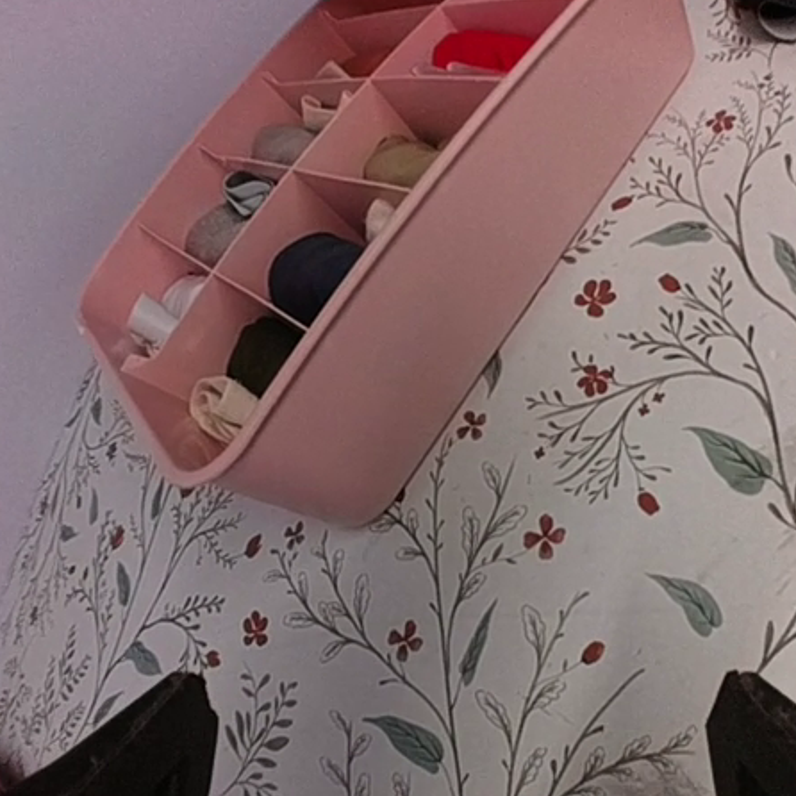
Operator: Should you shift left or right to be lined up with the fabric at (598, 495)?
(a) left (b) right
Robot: b
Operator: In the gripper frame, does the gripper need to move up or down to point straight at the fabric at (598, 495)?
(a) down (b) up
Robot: a
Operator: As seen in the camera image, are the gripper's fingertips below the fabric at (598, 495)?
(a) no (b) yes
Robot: b
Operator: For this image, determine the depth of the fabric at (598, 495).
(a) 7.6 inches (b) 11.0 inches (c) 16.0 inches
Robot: a
